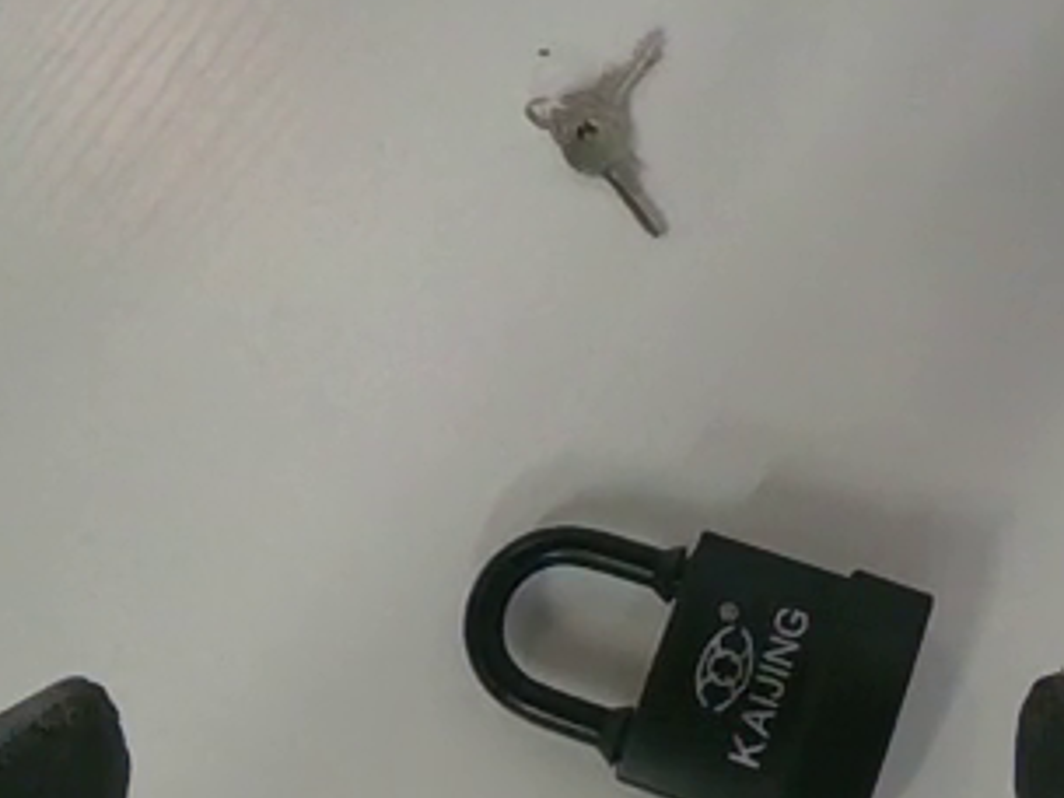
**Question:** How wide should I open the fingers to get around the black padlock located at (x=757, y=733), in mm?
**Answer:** 52 millimetres

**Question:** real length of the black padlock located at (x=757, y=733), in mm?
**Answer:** 89 millimetres

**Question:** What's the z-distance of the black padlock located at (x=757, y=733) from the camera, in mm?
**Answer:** 288 millimetres

